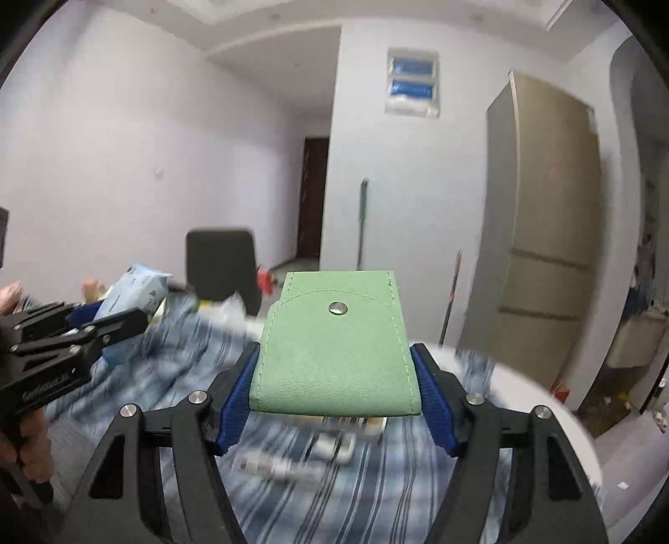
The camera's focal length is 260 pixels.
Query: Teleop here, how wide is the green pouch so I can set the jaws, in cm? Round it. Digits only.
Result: 7
